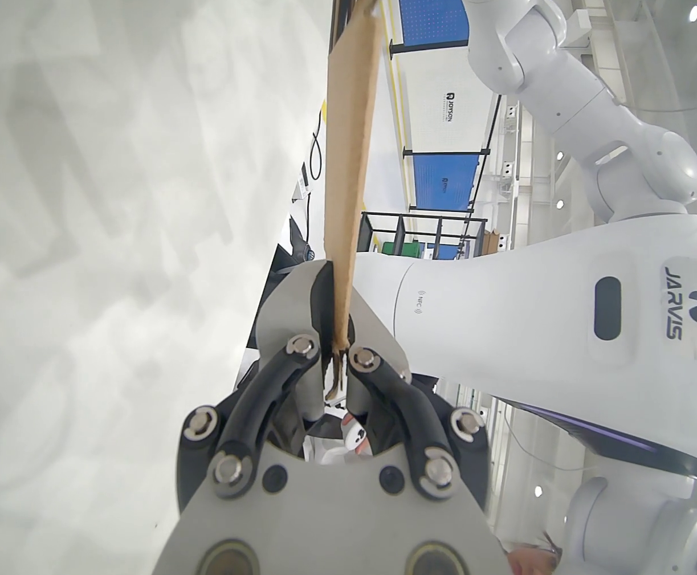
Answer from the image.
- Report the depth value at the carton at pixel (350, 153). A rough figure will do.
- ~8 centimeters.
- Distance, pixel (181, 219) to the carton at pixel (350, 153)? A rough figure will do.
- ~21 centimeters.
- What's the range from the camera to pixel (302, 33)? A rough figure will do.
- ~36 centimeters.
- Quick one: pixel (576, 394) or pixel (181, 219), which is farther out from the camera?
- Pixel (576, 394).
